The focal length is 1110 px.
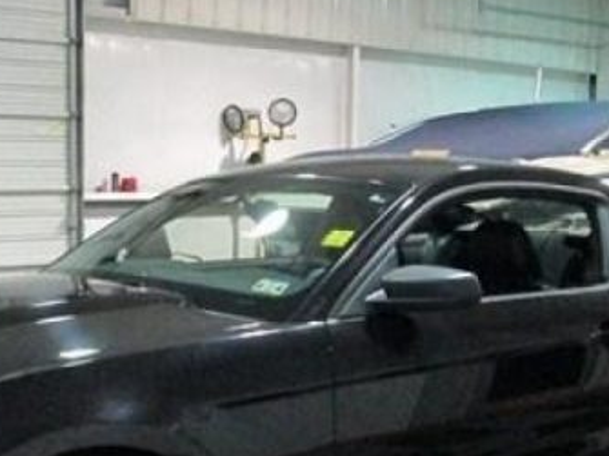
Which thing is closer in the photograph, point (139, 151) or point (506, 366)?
point (506, 366)

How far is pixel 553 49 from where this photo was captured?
48.9ft

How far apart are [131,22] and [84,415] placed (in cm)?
805

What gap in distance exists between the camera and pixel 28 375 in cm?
237

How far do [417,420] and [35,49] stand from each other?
7033 mm

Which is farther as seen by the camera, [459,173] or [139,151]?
[139,151]

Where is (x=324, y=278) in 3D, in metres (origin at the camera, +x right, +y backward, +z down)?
(0.05, -2.94, 0.14)

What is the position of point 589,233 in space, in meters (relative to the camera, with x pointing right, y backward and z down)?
(0.93, -3.73, 0.02)

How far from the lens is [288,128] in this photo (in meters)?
11.5

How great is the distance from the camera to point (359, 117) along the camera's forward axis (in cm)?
1228

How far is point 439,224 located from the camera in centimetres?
333

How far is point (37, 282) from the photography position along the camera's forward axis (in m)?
3.24

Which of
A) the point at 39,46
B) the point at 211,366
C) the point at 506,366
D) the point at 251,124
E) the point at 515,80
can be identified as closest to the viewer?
the point at 211,366

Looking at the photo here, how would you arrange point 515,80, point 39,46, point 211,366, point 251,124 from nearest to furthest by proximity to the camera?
point 211,366
point 39,46
point 251,124
point 515,80

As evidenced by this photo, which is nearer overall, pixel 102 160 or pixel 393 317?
pixel 393 317

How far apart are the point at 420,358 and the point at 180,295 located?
0.67 metres

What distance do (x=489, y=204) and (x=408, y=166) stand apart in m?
0.31

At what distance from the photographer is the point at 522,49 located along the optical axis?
1437cm

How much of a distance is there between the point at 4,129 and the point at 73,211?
3.07ft

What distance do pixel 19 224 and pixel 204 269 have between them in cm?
623

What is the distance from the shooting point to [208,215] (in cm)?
369

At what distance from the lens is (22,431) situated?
2278mm

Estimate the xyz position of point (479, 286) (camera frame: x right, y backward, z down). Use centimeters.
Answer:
(46, -298, 16)
